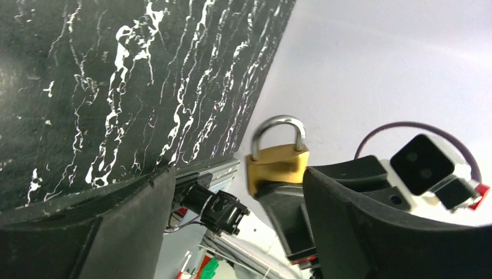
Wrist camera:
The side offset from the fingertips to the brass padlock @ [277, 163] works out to 2.3 cm to the right.
